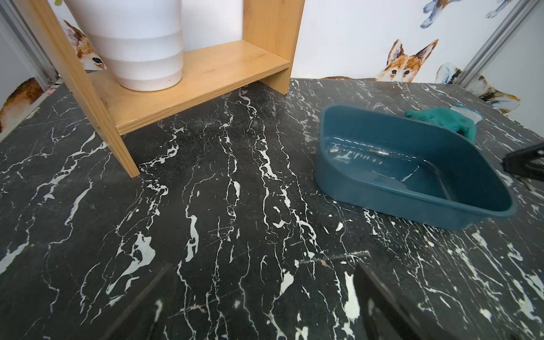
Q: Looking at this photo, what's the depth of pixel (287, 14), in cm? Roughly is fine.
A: 37 cm
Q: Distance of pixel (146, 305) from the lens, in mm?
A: 69 mm
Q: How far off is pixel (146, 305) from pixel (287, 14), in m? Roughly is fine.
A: 0.45 m
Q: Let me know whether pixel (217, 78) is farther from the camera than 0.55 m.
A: no
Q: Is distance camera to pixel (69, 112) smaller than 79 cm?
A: yes
